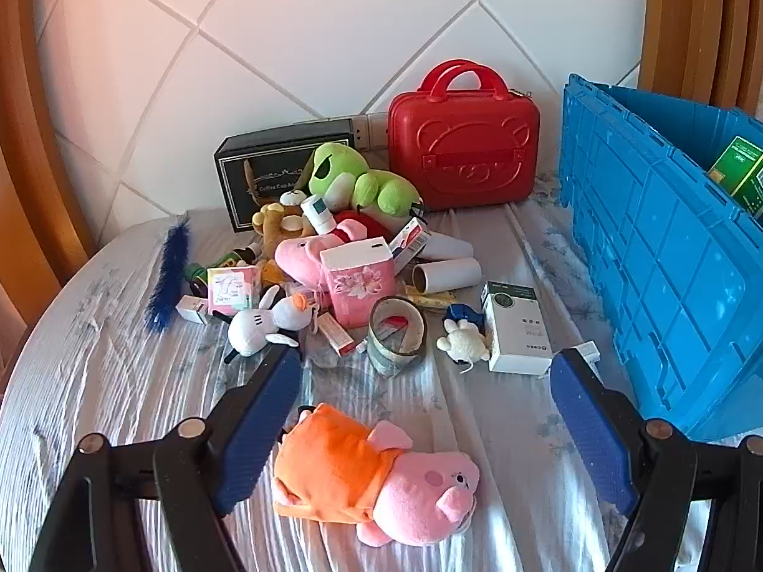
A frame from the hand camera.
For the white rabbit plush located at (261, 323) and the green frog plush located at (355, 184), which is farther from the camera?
The green frog plush.
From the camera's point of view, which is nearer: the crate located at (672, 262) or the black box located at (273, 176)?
The crate.
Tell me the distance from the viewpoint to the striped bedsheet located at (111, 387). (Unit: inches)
16.0 inches.
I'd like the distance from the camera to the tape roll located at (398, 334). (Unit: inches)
20.1 inches.
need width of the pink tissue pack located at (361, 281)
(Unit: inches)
3.3 inches.
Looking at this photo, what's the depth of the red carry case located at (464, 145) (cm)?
67.3 centimetres.
